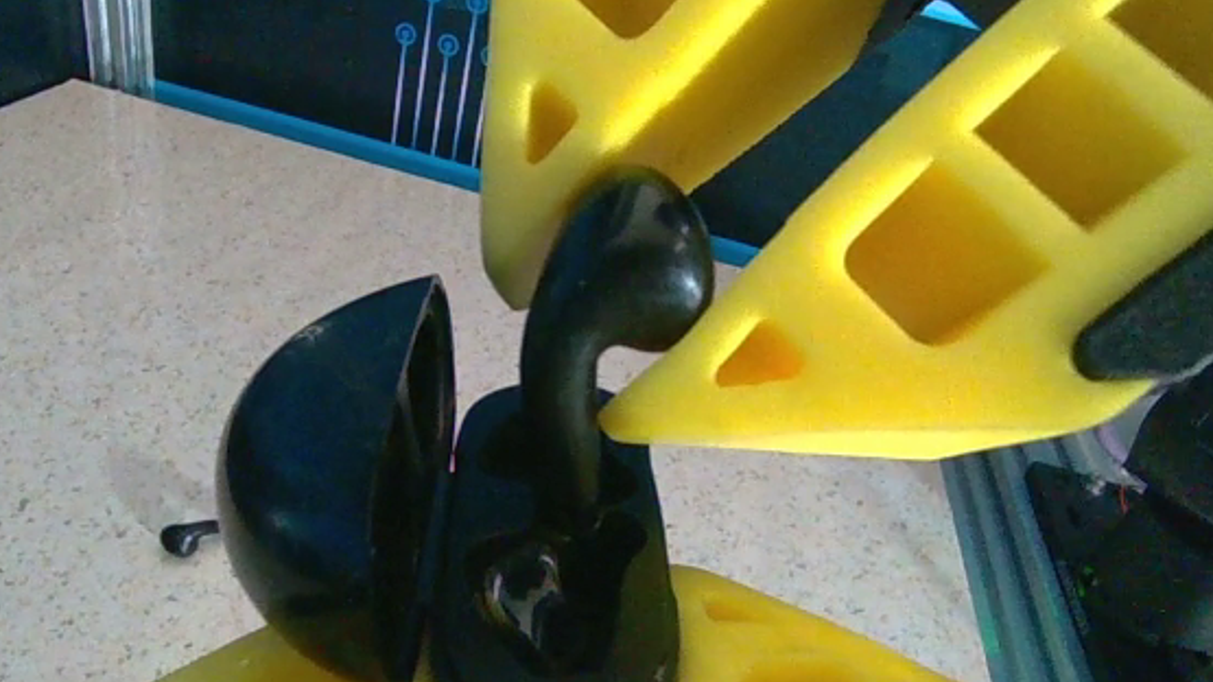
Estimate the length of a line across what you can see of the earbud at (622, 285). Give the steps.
Actual size ≈ 2.4 cm
Endpoints: (533, 445), (677, 189)
Size in pixels = √((677 − 533)² + (445 − 189)²) = 294 px
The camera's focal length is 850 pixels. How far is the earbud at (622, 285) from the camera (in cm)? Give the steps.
Distance = focal length × actual size / size in pixels = 850 × 2.4 / 294 = 6.9 cm
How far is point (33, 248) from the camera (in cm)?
50.4
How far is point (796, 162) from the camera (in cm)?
66.3
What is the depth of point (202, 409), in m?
0.420
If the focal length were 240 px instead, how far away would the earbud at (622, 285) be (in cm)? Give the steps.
Distance = focal length × actual size / size in pixels = 240 × 2.4 / 294 = 2.0 cm
